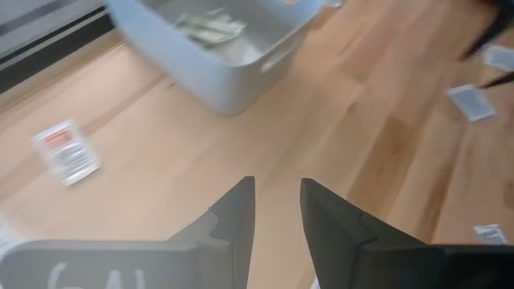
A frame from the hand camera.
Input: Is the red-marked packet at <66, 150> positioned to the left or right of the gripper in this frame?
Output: Left.
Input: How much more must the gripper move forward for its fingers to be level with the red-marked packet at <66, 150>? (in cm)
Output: Approx. 12 cm.
